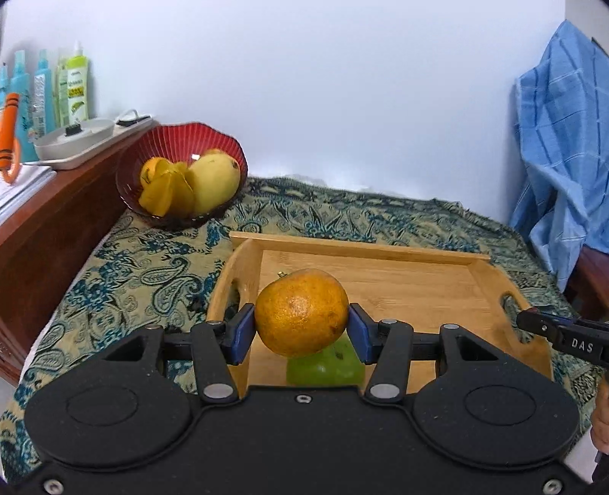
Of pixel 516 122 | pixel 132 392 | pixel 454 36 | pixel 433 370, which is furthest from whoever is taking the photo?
pixel 516 122

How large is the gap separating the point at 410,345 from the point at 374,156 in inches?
24.19

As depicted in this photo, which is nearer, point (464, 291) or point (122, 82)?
point (464, 291)

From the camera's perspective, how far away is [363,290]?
0.32 meters

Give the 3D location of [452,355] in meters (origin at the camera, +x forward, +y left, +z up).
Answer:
(0.073, -0.046, -0.035)

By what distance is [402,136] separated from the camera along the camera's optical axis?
1.990 ft

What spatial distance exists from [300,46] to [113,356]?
0.62 m

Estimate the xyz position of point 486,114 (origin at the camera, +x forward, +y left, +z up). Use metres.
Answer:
(0.560, -0.467, 0.319)

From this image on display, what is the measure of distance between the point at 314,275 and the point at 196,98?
1.901ft

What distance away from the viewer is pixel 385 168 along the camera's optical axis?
0.65 meters

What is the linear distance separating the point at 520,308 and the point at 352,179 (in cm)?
48.2

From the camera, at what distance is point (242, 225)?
1.361 feet

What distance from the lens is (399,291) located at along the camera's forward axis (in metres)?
0.33

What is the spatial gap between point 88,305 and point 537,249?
0.91 m

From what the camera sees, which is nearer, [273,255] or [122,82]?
[273,255]

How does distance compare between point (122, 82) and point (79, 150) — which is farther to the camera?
point (122, 82)

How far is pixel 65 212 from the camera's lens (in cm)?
30.3

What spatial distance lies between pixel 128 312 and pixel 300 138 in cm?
50.3

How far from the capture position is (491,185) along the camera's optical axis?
0.67 meters

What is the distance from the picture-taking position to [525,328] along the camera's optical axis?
20.7 cm

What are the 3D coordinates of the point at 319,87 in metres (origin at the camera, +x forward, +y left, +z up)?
(0.548, -0.035, 0.328)

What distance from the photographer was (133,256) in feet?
1.11

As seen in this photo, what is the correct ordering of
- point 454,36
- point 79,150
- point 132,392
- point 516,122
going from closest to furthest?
point 132,392, point 79,150, point 454,36, point 516,122
